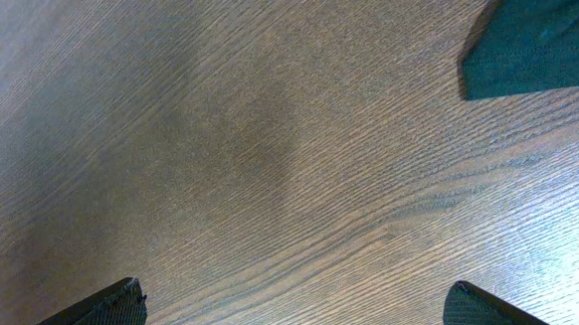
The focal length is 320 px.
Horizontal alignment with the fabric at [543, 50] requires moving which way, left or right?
right
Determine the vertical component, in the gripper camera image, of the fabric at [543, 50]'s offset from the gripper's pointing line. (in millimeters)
62 up
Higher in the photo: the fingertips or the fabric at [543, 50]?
the fabric at [543, 50]
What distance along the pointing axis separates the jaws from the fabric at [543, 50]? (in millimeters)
125
